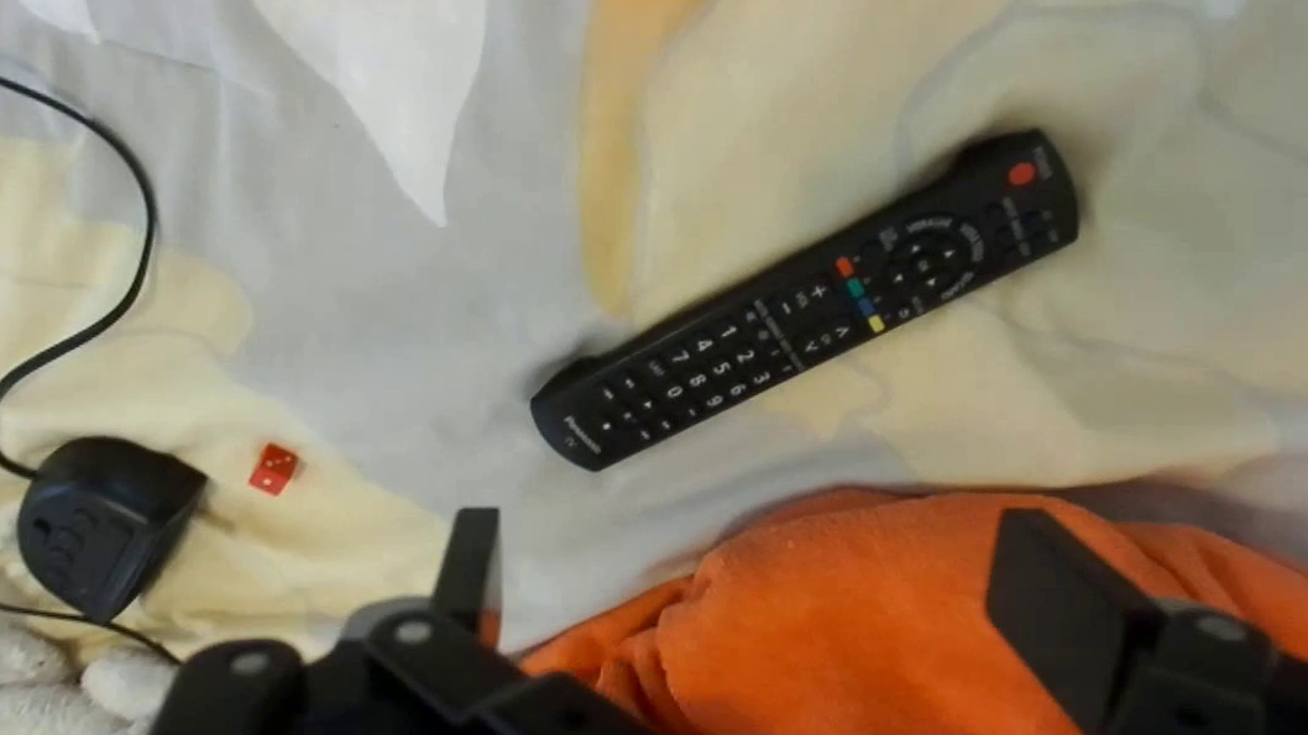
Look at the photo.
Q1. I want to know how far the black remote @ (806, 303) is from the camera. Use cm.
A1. 33.4 centimetres from the camera.

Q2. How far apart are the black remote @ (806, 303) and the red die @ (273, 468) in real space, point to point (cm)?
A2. They're about 24.0 centimetres apart.

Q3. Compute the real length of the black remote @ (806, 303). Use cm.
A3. Around 21.0 centimetres, longest side.

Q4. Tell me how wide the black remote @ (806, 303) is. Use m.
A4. Roughly 0.043 metres.

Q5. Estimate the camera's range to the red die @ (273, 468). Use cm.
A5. Around 40.7 centimetres.

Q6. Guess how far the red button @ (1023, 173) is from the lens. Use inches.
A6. That's 11.8 inches.

